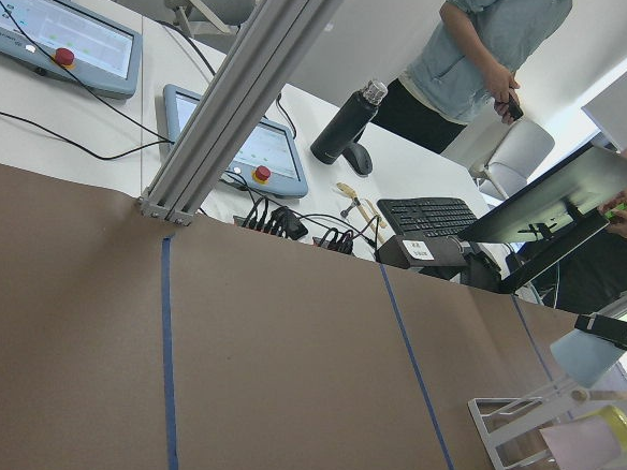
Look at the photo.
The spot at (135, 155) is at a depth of 33.6 in.
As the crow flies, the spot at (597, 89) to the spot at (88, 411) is 107.0 in.
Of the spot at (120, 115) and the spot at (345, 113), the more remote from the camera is the spot at (345, 113).
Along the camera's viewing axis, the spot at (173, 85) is 38.8 in out.
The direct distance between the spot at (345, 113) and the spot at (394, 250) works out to 13.3 in.
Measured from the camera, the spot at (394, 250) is 41.4 in away.
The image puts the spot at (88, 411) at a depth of 18.0 in.
